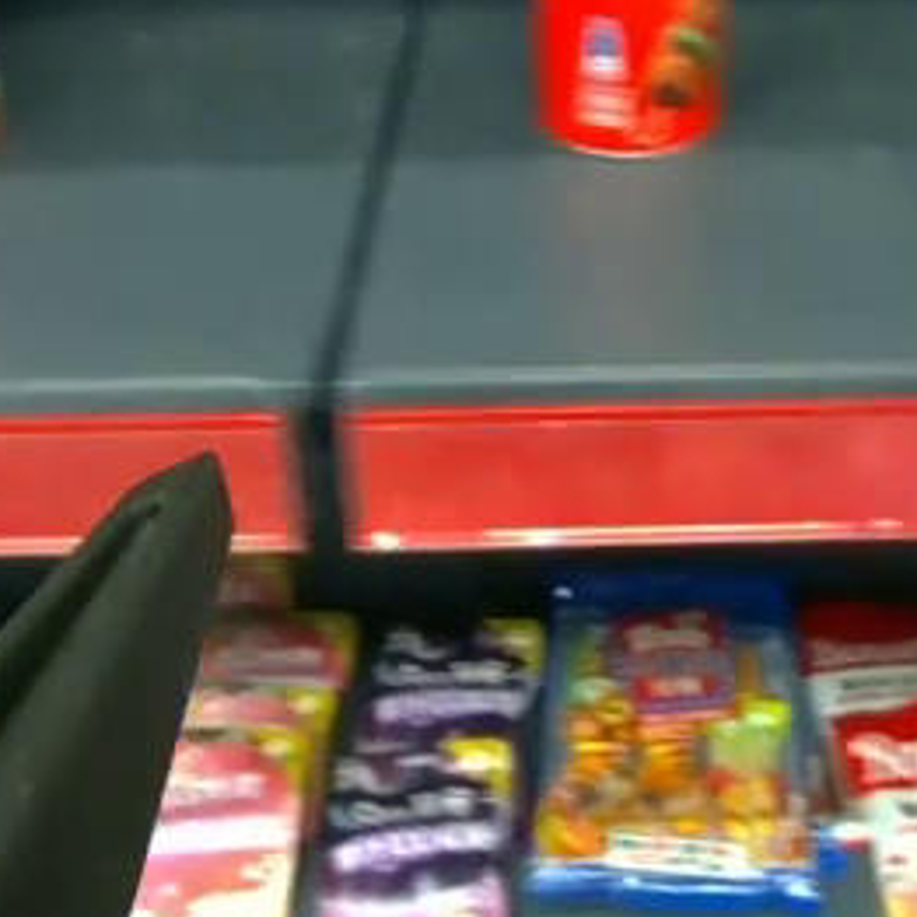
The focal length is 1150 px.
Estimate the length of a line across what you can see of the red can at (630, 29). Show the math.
Actual size ≈ 6.5 cm
Edge pixels: (537, 29), (722, 29)
Apparent size = 722 - 537 = 185 px
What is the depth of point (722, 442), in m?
0.312
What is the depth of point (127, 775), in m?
0.097
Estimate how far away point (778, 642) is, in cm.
74.7
